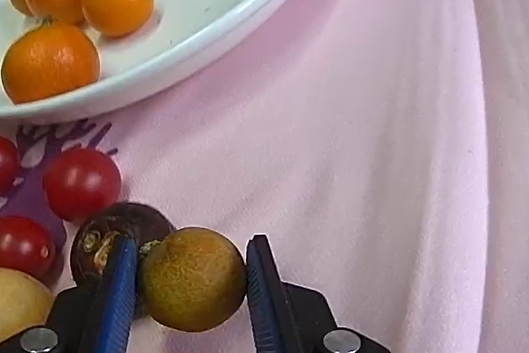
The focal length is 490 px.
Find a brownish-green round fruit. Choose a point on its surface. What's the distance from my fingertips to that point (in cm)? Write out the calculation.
Where the fingertips would meet: at (196, 262), depth ≈ 12.9 cm
Brownish-green round fruit: at (191, 281), depth ≈ 11.3 cm
Ahead = object depth - fingertip depth = 11.3 - 12.9 = -1.6 cm
Right of the fingertips ≈ -0.1 cm
Down from the fingertips ≈ 0.0 cm
Straight-line distance = sqrt(ahead^2 + right^2 + down^2) = sqrt((-1.6)^2 + (-0.1)^2 + 0.0^2) = 1.6 cm
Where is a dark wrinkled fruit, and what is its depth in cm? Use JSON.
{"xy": [139, 221], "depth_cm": 15.6}
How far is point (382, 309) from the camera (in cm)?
12.3
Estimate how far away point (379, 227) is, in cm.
14.1
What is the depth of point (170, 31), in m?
0.246
